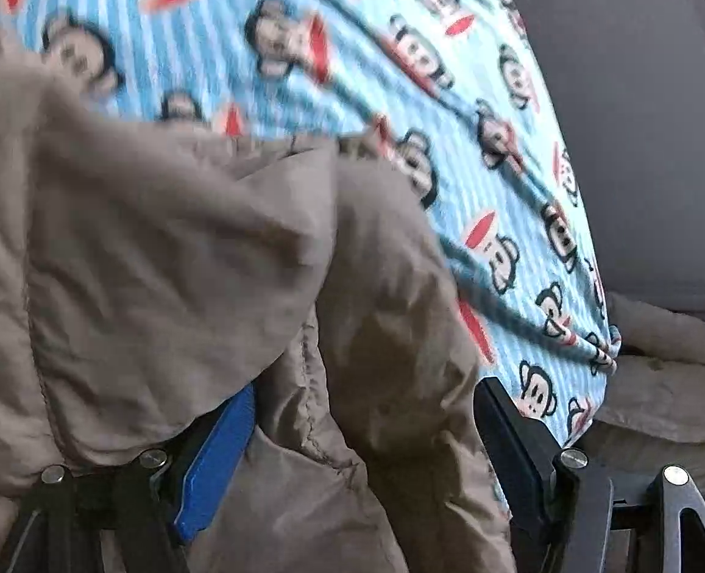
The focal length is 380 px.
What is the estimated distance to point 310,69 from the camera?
203 millimetres

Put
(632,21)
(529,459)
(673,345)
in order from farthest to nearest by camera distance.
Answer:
(673,345) → (632,21) → (529,459)

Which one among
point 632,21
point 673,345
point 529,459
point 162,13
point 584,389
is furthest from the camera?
point 673,345

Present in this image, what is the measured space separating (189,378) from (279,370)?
1.41 inches

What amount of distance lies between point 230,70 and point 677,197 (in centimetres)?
90.0

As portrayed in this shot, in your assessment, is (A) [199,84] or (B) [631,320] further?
(B) [631,320]

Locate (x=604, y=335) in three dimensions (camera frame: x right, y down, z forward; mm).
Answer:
(325, 64, 405)

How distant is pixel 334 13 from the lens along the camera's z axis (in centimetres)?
21.9

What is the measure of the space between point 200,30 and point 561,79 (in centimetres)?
80.7

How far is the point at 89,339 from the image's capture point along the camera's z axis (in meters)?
0.074

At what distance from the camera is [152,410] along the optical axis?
0.080 meters

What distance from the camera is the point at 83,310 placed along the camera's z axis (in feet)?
0.240

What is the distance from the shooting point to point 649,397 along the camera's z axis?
599mm

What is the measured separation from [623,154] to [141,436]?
0.932 metres

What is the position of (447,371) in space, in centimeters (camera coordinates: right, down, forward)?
(3.3, 3.0, 12.7)

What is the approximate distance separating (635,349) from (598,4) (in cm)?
79.2

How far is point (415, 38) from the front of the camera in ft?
0.847

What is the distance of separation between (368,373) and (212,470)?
0.068 meters

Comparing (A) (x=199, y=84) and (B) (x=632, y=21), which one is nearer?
(A) (x=199, y=84)

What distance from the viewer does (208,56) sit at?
0.171m

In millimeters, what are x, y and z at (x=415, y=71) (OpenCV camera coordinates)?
(47, -166, 253)

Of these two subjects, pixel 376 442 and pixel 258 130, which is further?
pixel 258 130

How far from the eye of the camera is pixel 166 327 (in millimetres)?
83
